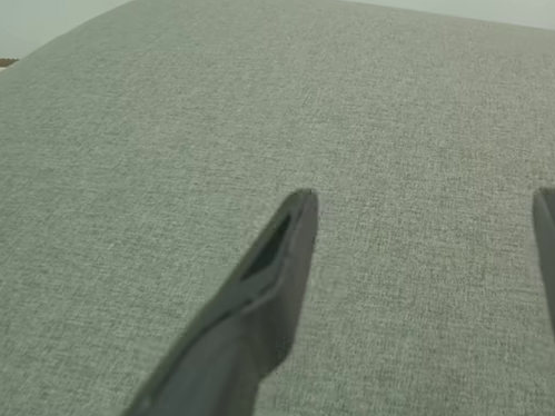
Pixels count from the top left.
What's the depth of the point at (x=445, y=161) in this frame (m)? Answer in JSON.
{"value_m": 0.248}

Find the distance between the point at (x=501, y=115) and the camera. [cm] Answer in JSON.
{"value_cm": 27.6}

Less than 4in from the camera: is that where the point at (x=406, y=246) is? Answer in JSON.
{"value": false}

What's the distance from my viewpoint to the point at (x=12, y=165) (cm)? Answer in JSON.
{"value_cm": 28.7}

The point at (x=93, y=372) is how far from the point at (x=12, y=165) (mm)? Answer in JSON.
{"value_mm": 131}

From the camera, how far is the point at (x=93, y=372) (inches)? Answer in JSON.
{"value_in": 7.8}

